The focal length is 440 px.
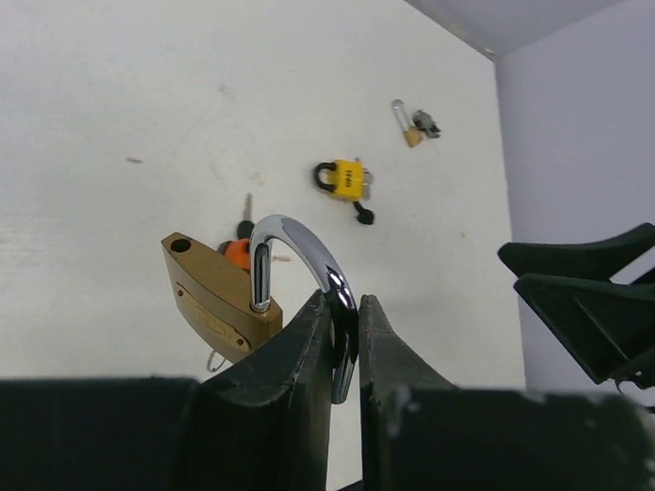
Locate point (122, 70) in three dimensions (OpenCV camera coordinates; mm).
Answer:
(-181, -156, 410)

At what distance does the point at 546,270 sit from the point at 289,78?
37.1 centimetres

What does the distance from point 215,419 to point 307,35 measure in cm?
59.6

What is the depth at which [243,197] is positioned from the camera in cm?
47.2

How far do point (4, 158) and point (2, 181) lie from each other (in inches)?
0.71

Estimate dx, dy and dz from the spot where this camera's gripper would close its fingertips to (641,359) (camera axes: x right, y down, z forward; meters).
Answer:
(0.185, 0.051, 0.104)

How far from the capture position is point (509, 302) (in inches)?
32.17

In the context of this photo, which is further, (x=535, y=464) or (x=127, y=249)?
(x=127, y=249)

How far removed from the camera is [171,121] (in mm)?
433

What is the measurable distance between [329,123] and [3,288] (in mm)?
382

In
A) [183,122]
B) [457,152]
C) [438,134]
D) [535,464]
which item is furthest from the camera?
[457,152]

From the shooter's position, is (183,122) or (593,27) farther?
(593,27)

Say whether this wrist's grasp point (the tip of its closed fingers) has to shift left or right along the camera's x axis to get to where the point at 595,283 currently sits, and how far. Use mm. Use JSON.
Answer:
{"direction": "right", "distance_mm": 161}

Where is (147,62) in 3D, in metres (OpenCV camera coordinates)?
(-0.166, -0.170, 0.426)

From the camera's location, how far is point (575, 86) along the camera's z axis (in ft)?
2.716

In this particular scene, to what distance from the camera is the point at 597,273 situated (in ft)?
1.050

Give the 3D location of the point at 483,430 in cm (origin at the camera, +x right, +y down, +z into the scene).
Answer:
(1.1, 1.3, 3.0)

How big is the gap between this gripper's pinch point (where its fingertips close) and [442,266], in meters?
0.570

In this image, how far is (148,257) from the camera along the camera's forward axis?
15.84 inches

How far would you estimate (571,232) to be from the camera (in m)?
0.818

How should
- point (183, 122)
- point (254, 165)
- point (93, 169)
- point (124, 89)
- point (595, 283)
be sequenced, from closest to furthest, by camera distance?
point (595, 283), point (93, 169), point (124, 89), point (183, 122), point (254, 165)

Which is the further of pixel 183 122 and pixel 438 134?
pixel 438 134

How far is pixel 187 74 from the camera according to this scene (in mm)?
451

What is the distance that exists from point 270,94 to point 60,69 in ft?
0.679

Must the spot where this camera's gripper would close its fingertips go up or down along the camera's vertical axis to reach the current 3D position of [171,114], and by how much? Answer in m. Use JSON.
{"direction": "up", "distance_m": 0.144}

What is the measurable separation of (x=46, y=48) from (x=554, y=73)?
86.2 centimetres

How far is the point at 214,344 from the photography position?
0.200 meters
